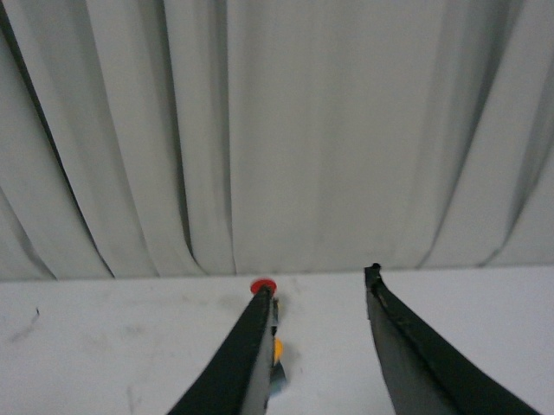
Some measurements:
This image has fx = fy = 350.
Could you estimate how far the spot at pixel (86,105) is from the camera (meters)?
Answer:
0.443
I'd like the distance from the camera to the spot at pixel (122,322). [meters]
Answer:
0.540
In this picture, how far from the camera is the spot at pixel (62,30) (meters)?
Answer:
0.399
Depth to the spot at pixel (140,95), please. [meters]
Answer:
0.425
